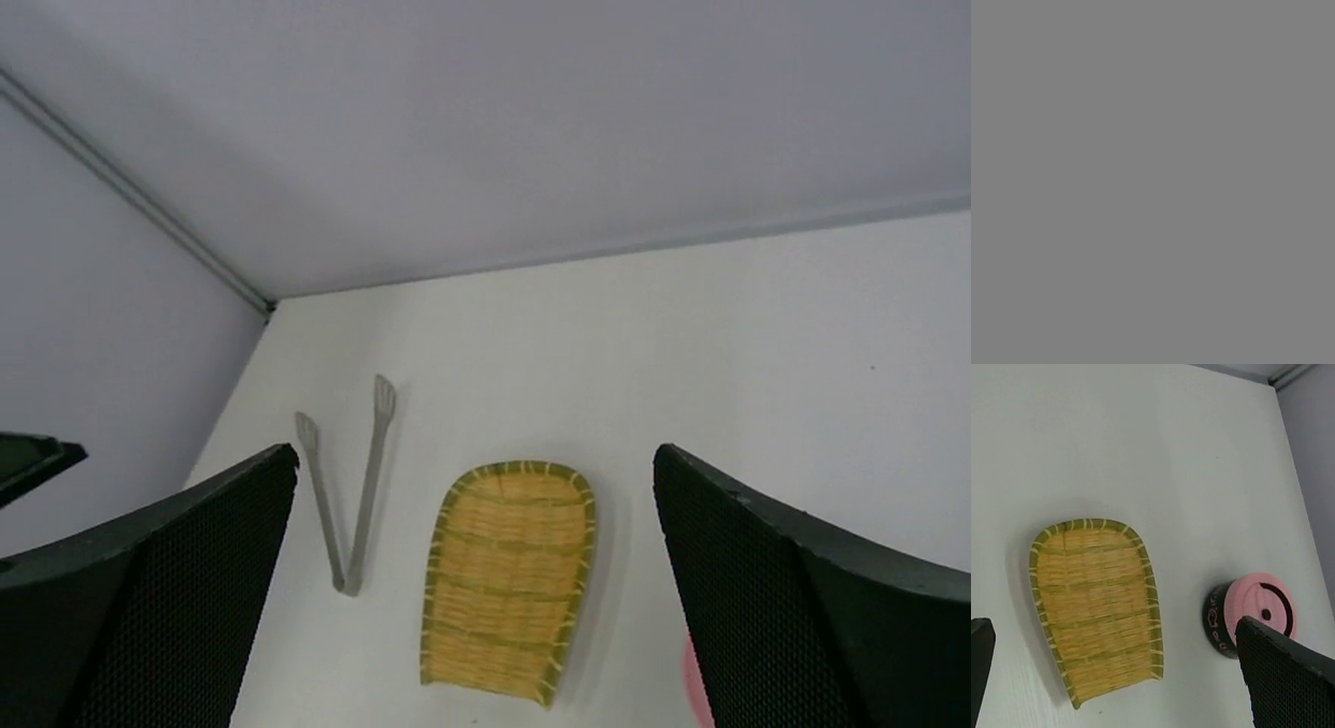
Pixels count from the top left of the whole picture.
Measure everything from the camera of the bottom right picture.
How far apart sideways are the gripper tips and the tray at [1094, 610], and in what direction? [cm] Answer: Something like 2.1 cm to the left.
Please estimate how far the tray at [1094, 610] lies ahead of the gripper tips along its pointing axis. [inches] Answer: Something like 8.6 in.
